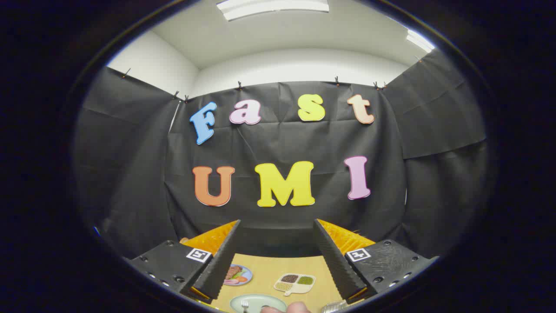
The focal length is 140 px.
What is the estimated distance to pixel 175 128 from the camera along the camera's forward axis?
0.879m

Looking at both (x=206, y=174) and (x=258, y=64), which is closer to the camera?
(x=206, y=174)

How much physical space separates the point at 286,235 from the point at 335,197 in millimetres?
399

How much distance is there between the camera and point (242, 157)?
0.868 metres

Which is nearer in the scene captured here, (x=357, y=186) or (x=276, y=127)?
(x=357, y=186)

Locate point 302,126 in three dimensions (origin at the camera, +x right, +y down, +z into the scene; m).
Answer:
(0.131, -0.239, 0.884)

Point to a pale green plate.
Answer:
(254, 301)

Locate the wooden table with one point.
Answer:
(265, 271)

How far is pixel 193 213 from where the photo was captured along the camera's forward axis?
2.507 ft

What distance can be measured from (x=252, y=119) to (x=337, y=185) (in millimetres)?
743

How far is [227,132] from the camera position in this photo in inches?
35.80

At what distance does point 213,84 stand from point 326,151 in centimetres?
142.1

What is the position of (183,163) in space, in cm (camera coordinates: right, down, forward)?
(-72.6, 4.1, 84.5)

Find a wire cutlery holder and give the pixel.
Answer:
(332, 308)

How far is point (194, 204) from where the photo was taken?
0.784 meters

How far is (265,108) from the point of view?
0.940m

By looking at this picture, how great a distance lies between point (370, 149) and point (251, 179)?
797 mm

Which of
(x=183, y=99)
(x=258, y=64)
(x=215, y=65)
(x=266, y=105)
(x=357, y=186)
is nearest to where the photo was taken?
(x=357, y=186)

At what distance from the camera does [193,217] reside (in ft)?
2.480

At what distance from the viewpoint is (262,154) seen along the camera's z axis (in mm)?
864
